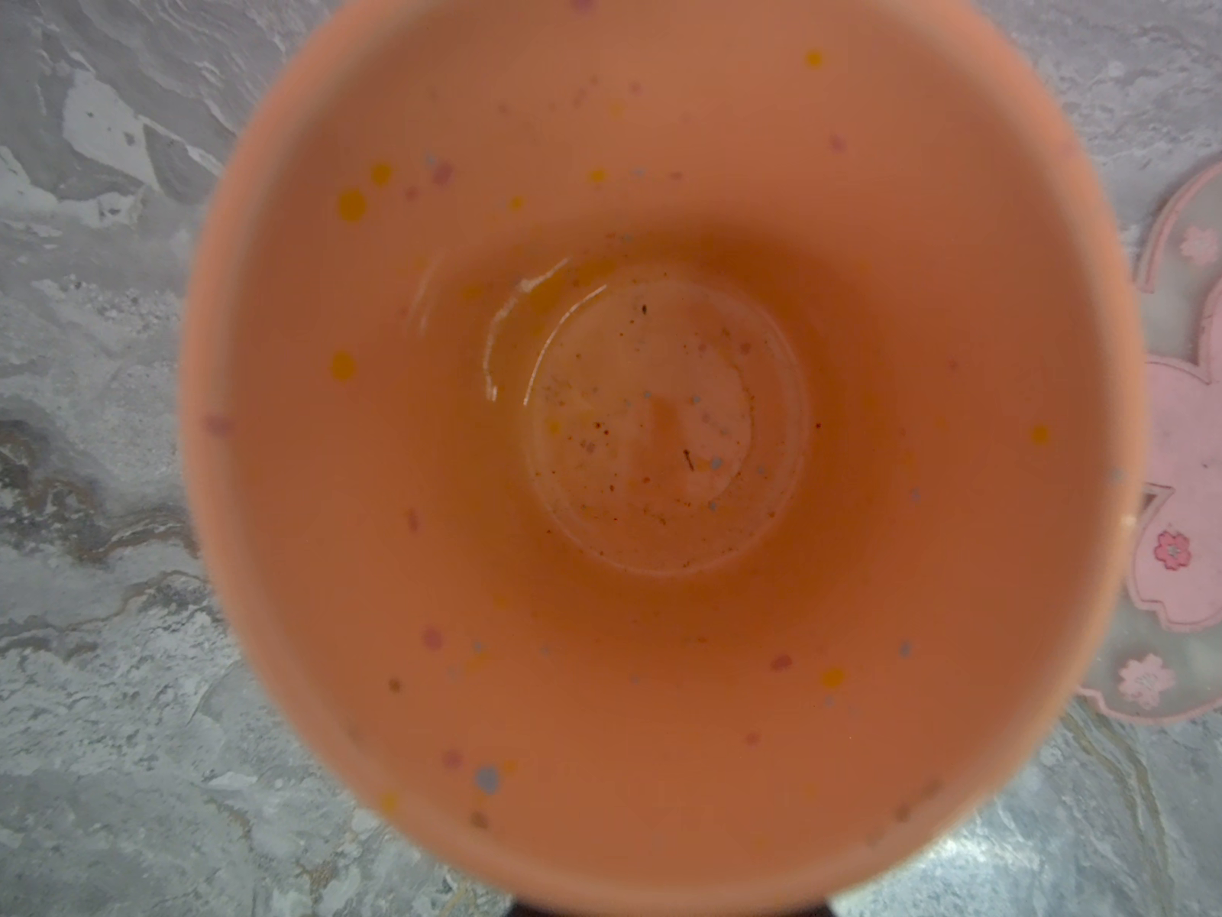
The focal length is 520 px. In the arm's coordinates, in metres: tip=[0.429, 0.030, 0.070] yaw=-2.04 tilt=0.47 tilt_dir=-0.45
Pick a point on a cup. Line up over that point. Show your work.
Cup: at (658, 436)
Spot straight below the gripper: (668, 634)
Offset right in the image: about -0.002 m
Offset up in the image: about 0.054 m
Image right, in the arm's axes = (cos(yaw), sin(yaw)) = (cos(-2.04), sin(-2.04)) = (-0.452, -0.892)
Image up, in the arm's axes = (-sin(yaw), cos(yaw)) = (0.892, -0.452)
Move = offset right * image right + offset up * image up = -0.002 * (-0.452, -0.892) + 0.054 * (0.892, -0.452) = (0.049, -0.023) m
Goal = tip + move = (0.429, 0.030) + (0.049, -0.023) = (0.478, 0.007) m
Distance to move = sqrt(0.049^2 + (-0.023)^2) = 0.054 m
Lined up before moving (within 0.02 m)? 0.054 >= 0.02, so no
